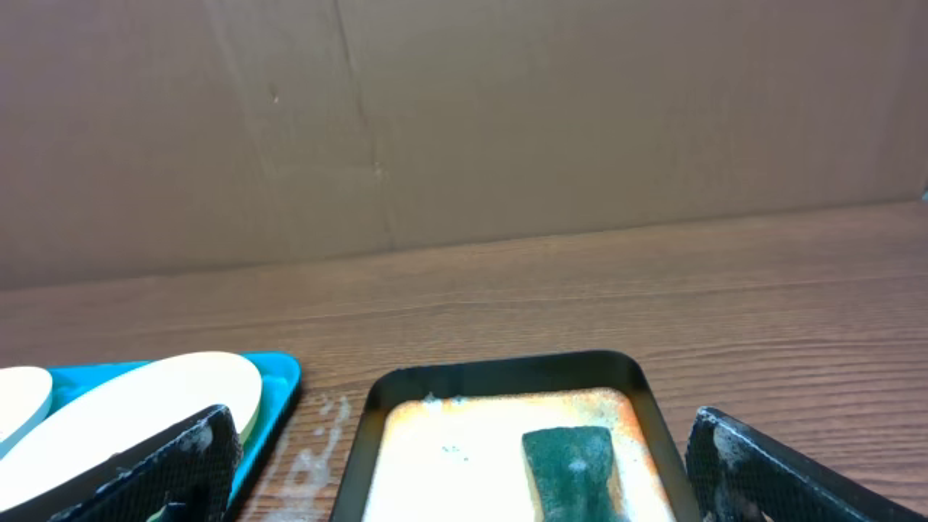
What vertical correction in the tool frame aligns the tool tip with the dark green sponge at (569, 451)? No need to be exact. Write numbers in words.
Answer:
fourteen centimetres down
how far forward must the claw go to be level with the dark green sponge at (569, 451)
No need to be exact. Write numbers in words.
Answer:
thirteen centimetres
Does the dark green sponge at (569, 451) lie left or right of the jaws?
Answer:
right
